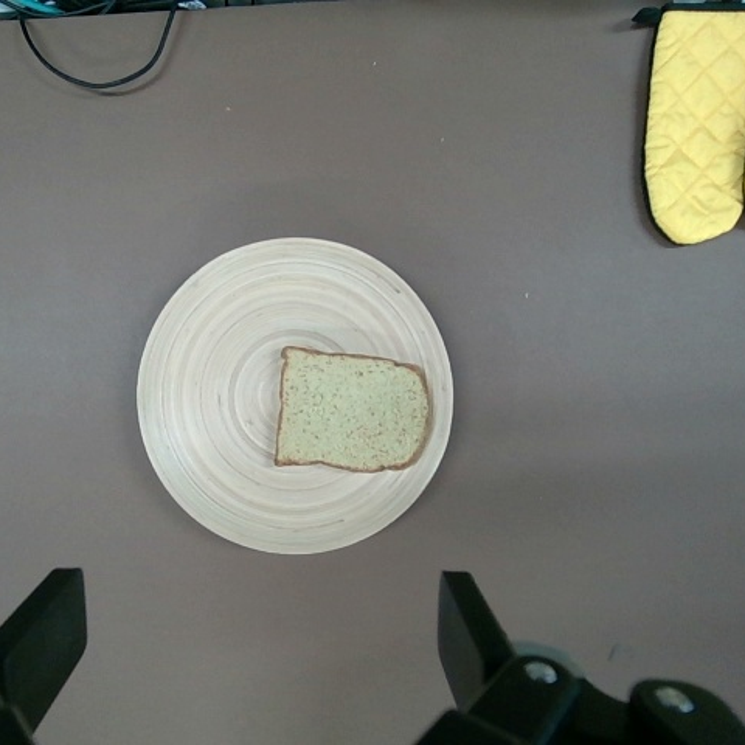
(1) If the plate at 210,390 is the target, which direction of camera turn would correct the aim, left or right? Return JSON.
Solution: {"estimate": "left"}
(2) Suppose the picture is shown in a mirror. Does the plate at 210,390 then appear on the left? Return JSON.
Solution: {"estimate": "no"}
